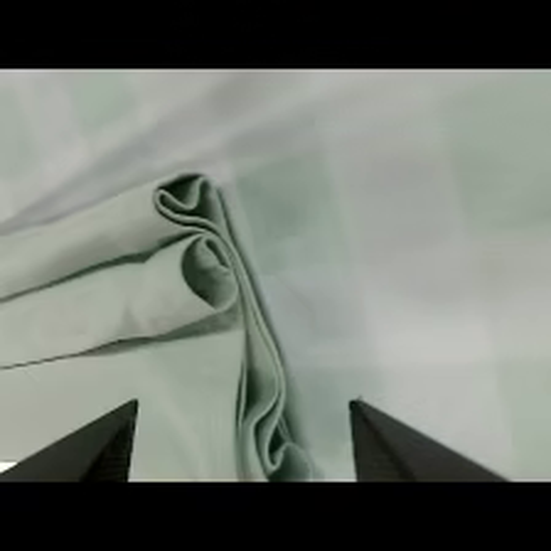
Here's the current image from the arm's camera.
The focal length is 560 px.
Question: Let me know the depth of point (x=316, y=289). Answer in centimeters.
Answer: about 21.4 centimeters

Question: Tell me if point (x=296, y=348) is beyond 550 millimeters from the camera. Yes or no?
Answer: no

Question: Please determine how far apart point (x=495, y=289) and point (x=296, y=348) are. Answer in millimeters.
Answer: about 82 millimeters

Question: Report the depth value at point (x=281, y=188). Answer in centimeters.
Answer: about 20.7 centimeters

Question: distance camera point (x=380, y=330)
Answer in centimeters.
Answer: about 20.3 centimeters

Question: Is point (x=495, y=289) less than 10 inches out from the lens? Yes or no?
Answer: yes

